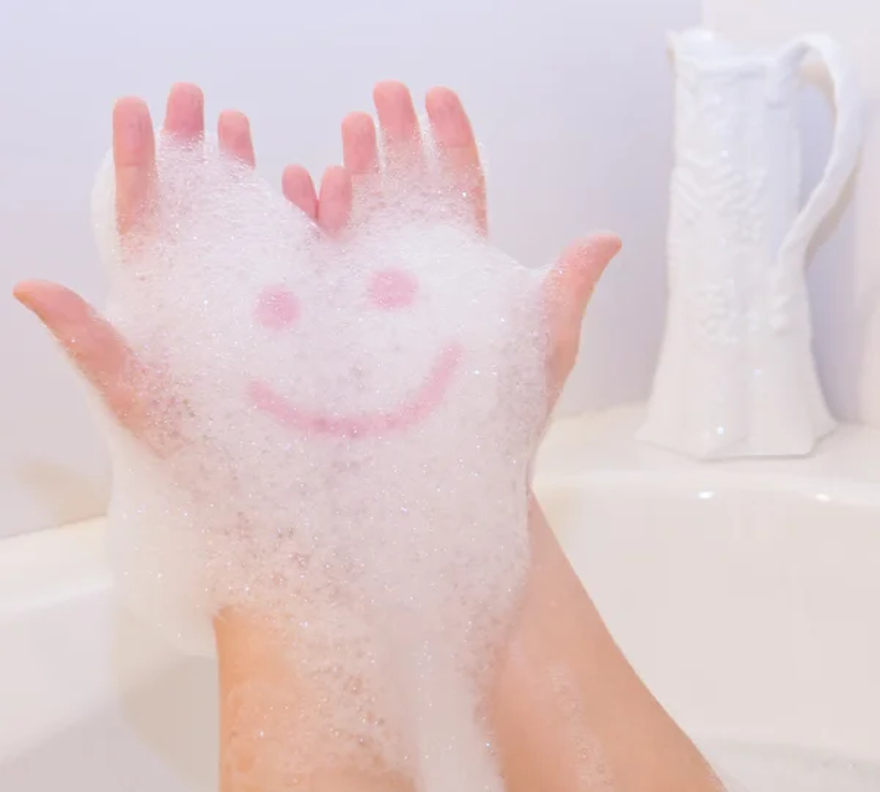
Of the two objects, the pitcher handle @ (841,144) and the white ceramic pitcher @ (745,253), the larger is the white ceramic pitcher.
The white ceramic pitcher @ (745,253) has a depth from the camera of 104 centimetres.
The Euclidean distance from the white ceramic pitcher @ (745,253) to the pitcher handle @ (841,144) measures 9 centimetres.
